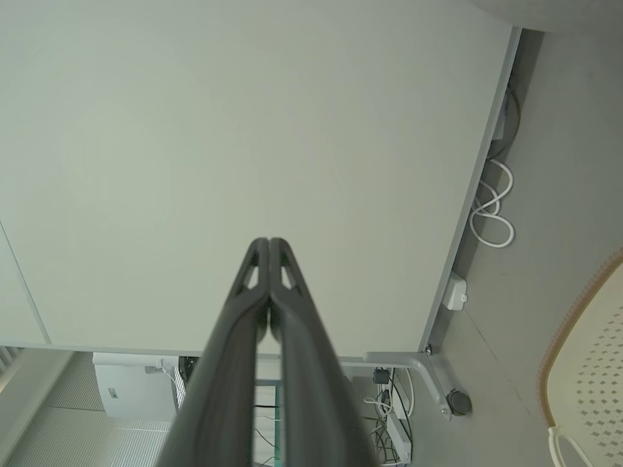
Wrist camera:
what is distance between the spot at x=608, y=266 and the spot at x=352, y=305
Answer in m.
0.619 metres
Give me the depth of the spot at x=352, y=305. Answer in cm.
91.9 centimetres
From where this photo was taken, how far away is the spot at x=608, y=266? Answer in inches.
14.1 inches
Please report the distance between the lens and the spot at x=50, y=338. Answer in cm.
89.7 centimetres
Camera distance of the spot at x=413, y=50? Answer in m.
0.620 metres
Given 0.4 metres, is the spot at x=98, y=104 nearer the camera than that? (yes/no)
No
